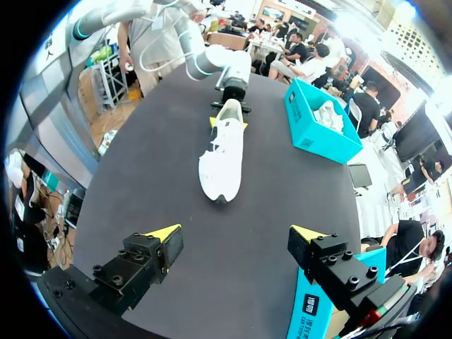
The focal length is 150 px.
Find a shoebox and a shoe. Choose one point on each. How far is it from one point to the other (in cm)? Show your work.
Shoebox: at (311, 137), depth ≈ 46.8 cm
Shoe: at (220, 162), depth ≈ 33.5 cm
Gap across the image ≈ 32.0 cm
Depth gap = 46.8 - 33.5 = 13.3 cm
Distance = √(gap across the image² + depth gap²) = √(32.0² + 13.3²) = 34.7 cm
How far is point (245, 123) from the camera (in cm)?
45.0
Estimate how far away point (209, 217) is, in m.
0.343
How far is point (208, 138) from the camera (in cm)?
45.4
